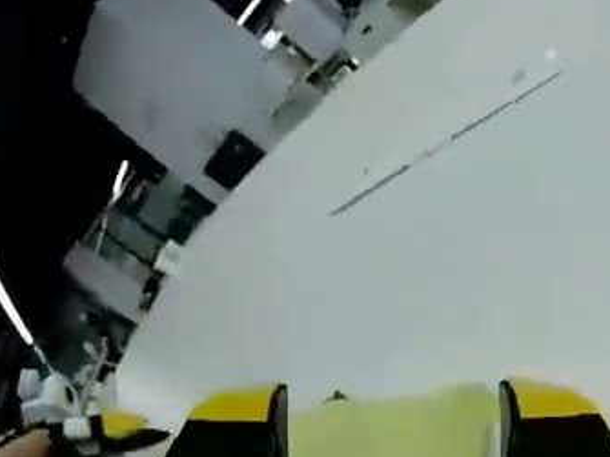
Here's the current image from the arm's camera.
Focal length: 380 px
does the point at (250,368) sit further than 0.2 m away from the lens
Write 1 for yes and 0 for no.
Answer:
1
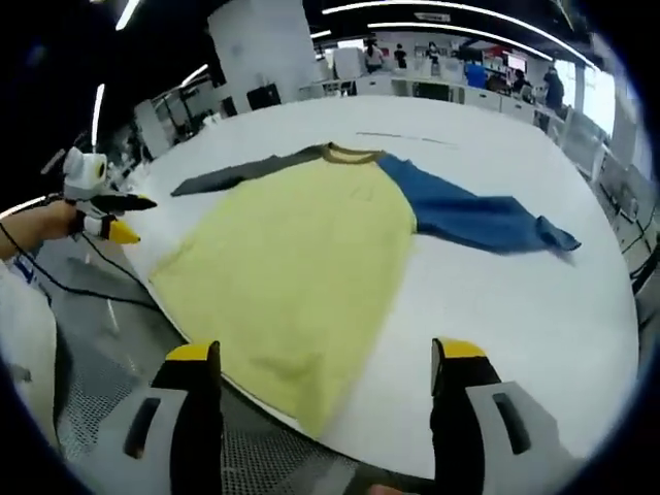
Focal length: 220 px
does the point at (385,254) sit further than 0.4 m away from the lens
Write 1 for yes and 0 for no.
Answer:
0
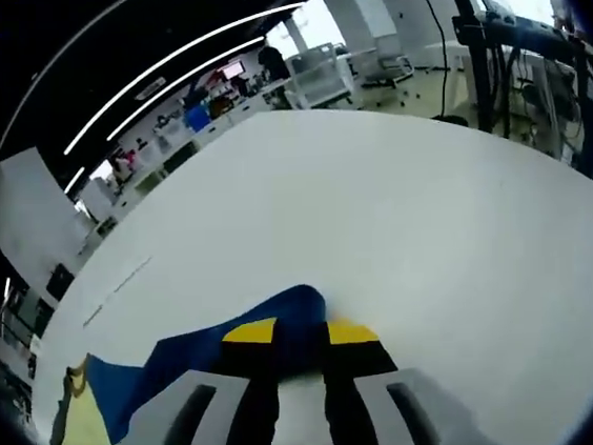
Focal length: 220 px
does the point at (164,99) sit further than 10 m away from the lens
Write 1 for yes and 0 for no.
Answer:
0
